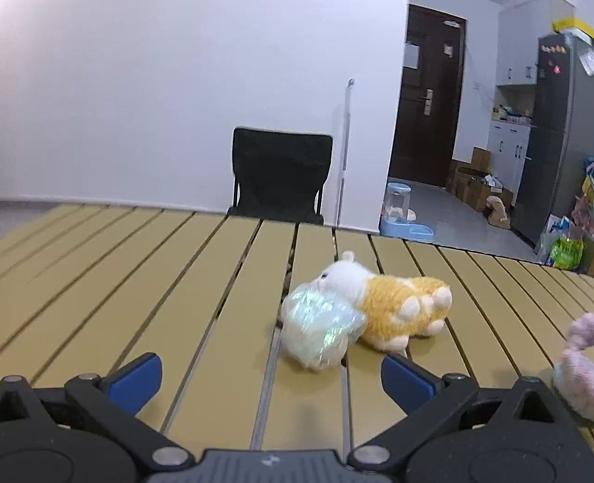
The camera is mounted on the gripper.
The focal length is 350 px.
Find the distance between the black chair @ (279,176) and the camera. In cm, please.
Its depth is about 124.0 centimetres.

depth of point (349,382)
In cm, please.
The depth is 24.7 centimetres.

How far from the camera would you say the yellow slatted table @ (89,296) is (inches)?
It's 12.1 inches away.

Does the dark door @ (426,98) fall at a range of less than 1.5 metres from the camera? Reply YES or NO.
NO.

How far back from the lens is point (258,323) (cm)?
Somewhere near 30.6 centimetres.

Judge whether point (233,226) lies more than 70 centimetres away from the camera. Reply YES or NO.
NO.

